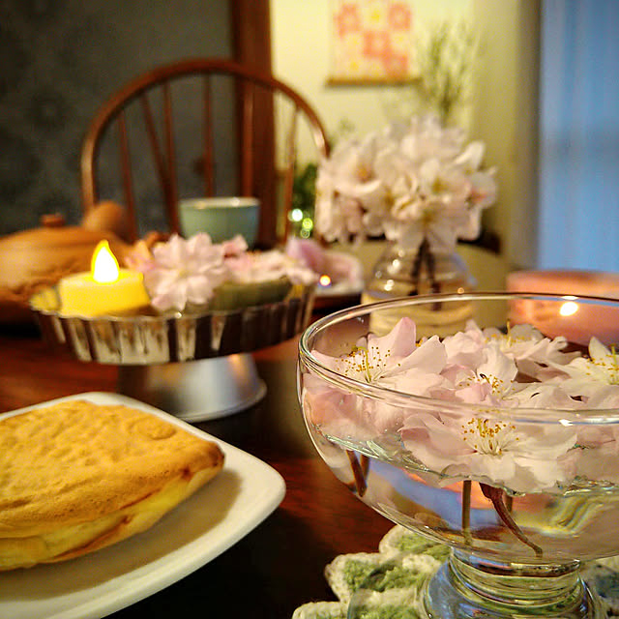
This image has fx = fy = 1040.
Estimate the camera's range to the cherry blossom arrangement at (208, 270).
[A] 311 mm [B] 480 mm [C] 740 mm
B
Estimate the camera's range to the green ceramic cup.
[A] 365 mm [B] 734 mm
B
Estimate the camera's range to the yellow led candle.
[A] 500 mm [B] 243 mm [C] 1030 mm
A
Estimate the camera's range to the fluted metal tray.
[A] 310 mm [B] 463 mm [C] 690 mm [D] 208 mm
B
